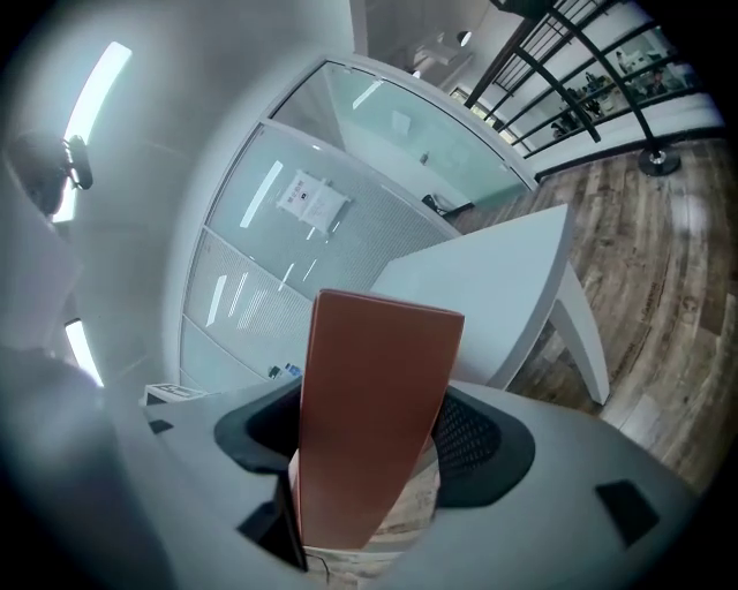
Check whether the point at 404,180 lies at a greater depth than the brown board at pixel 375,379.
yes
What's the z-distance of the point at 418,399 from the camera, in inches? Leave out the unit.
2.6
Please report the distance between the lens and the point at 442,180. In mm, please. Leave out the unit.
1979
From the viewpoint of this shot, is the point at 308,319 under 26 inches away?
no
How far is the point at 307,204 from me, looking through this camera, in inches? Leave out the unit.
47.8
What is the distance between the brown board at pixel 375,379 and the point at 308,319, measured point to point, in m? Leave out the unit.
1.490
